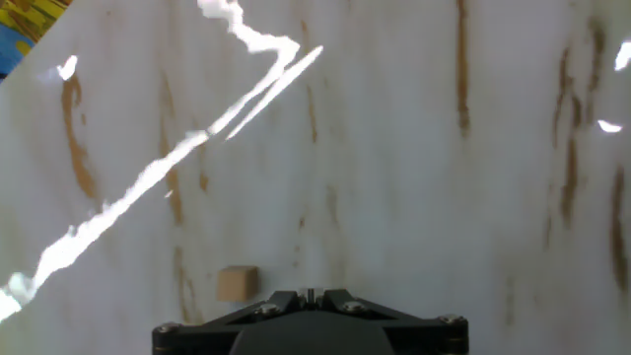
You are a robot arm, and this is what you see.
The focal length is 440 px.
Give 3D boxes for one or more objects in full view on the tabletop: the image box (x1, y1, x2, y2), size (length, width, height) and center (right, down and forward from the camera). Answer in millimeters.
- small wooden cube: [217, 266, 259, 302]; [21, 19, 21]; [-49, 67, 288] mm

